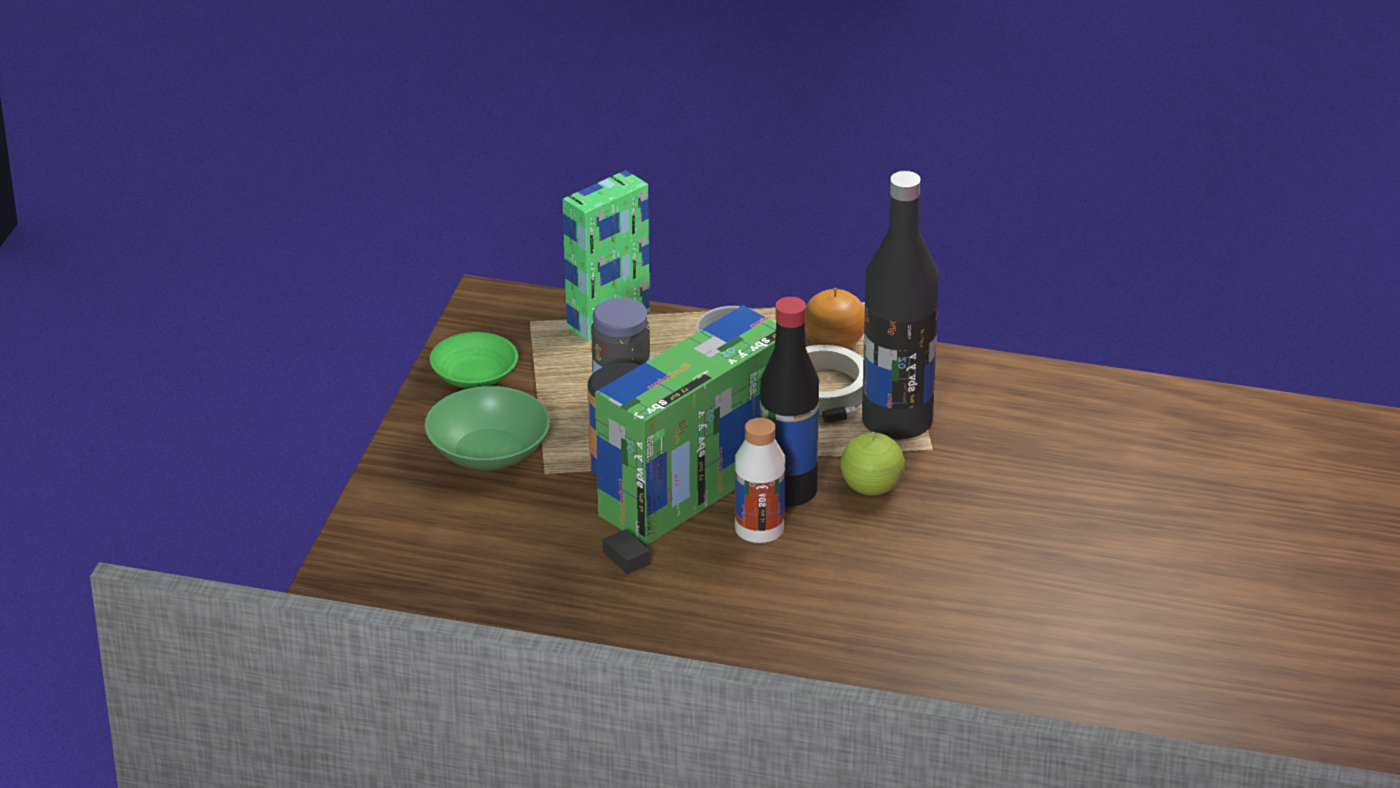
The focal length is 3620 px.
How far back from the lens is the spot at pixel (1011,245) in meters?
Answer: The distance from the camera to the spot at pixel (1011,245) is 5.82 metres.
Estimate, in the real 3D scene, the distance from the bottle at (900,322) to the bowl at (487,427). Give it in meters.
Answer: The direct distance between the bottle at (900,322) and the bowl at (487,427) works out to 0.46 metres.
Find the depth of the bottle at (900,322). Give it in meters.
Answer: From the viewpoint of this photo, the bottle at (900,322) is 3.73 metres away.
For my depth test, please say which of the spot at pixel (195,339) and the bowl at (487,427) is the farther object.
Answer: From the camera's viewpoint, the farther of the spot at pixel (195,339) and the bowl at (487,427) is the spot at pixel (195,339).
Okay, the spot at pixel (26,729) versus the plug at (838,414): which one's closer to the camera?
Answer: Checking the spot at pixel (26,729) against the plug at (838,414), the one with less depth is the plug at (838,414).
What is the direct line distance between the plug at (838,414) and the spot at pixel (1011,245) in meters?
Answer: Straight-line distance, the plug at (838,414) to the spot at pixel (1011,245): 2.03 metres.
